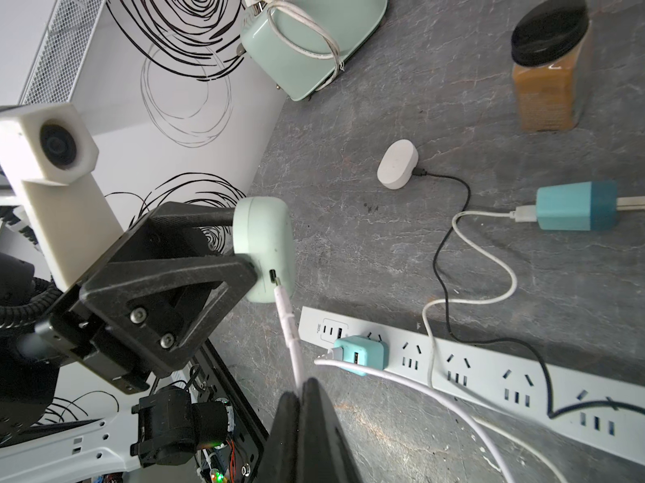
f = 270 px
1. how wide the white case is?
Somewhere near 1.8 inches.
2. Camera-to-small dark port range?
About 5.8 inches from the camera.
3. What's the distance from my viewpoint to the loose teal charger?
It's about 8.2 inches away.
